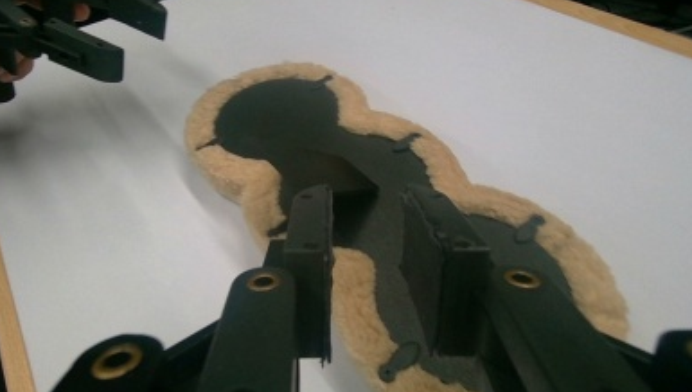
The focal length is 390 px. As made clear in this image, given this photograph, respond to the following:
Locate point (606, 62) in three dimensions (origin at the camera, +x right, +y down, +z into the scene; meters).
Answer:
(0.227, -0.117, 0.345)

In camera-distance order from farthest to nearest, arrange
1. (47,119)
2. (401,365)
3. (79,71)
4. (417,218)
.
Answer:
(47,119)
(79,71)
(401,365)
(417,218)

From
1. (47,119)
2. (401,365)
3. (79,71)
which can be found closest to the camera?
(401,365)

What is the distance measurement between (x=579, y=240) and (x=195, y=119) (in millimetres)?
244

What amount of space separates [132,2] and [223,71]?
0.105 m

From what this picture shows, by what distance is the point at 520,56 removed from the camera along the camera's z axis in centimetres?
35.4

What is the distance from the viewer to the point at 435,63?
13.83 inches

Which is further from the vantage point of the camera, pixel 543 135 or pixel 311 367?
pixel 543 135

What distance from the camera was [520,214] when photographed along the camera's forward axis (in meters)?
0.207

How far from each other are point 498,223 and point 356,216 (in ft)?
0.244

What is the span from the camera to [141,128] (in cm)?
31.3

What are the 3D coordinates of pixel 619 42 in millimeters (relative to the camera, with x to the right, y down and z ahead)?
(252, -142, 366)

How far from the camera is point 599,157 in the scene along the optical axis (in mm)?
273

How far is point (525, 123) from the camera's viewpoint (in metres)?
0.298

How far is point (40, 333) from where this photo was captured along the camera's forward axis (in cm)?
20.9

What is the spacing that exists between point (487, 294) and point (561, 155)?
244 mm

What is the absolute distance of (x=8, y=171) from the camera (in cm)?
28.6

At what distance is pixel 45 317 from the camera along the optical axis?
0.215 m

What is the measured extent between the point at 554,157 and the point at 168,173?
0.903 ft

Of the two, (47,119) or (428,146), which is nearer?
(428,146)

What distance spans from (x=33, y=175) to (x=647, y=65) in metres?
0.507

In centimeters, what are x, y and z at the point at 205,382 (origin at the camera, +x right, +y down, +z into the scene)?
(-1.8, 2.3, 4.9)
